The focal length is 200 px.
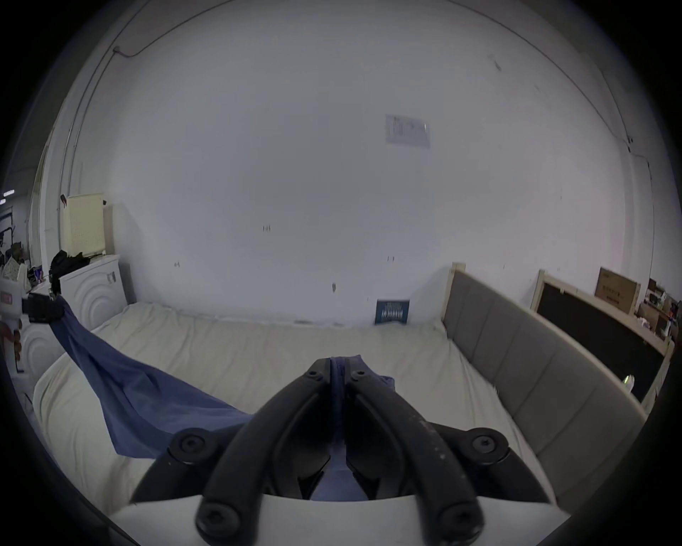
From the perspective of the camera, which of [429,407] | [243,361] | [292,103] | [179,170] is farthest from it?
[179,170]

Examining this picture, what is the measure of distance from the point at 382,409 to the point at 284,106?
115.4cm

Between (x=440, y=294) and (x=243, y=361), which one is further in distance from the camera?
(x=440, y=294)

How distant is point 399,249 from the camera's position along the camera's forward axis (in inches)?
37.54

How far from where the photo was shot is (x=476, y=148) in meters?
0.791

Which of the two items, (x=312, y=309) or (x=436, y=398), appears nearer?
(x=436, y=398)

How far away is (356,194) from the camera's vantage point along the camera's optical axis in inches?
34.86

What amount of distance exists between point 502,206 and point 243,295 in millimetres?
1552

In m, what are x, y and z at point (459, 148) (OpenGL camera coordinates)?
(0.615, 0.651, -0.800)

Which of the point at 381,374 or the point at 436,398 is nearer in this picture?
the point at 436,398

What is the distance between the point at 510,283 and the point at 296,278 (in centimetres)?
131.3

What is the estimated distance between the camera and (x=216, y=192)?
2.850 ft

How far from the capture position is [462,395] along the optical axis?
0.488 meters

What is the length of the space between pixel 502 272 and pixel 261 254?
4.548 feet

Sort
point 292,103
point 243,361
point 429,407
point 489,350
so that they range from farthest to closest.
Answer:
point 292,103
point 243,361
point 489,350
point 429,407

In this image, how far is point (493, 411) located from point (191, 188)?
1.619 metres

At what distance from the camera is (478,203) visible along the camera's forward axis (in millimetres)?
877

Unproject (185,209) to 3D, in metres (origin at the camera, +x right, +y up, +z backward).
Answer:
(-0.882, 0.364, -0.887)

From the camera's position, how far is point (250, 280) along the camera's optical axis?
0.996m

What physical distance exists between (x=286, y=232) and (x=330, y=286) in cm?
34.4

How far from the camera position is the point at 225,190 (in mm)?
868

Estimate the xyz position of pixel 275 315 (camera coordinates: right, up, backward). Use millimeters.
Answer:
(-358, -228, -1046)

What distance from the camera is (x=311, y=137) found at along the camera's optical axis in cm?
80.6
